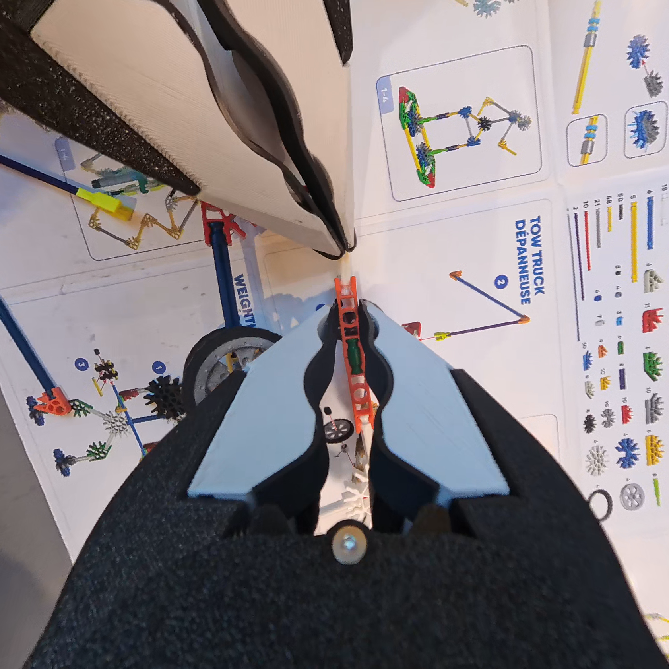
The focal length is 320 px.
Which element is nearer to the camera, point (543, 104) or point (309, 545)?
point (309, 545)

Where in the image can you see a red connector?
(219,215)

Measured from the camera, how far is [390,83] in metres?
0.139

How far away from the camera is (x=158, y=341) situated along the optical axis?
0.550 ft

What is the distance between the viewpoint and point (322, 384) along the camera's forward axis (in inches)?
4.06

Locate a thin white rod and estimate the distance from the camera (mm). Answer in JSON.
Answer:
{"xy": [346, 268], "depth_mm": 155}

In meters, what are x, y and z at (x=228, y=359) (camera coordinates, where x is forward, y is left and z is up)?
(0.126, 0.040, -0.010)

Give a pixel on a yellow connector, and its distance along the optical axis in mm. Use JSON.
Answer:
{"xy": [103, 200], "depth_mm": 150}

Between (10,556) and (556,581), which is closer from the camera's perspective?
(556,581)

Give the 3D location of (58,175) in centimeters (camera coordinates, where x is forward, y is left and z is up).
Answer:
(15.5, 12.6, 7.3)

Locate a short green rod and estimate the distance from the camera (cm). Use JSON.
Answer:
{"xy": [353, 355], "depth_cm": 15.0}

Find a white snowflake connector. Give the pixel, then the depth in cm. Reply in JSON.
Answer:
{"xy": [355, 493], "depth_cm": 17.7}

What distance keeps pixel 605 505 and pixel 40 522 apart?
0.317 meters

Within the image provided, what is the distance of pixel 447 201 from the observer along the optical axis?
0.146 metres

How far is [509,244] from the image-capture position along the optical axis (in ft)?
0.485

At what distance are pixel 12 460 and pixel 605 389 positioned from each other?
0.318 m

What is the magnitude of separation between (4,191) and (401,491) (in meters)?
0.214

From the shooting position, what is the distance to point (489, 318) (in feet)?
0.508

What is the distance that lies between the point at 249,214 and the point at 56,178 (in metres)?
0.112

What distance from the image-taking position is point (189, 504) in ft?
0.205

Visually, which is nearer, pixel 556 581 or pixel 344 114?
pixel 556 581

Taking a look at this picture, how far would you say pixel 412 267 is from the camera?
6.02 inches
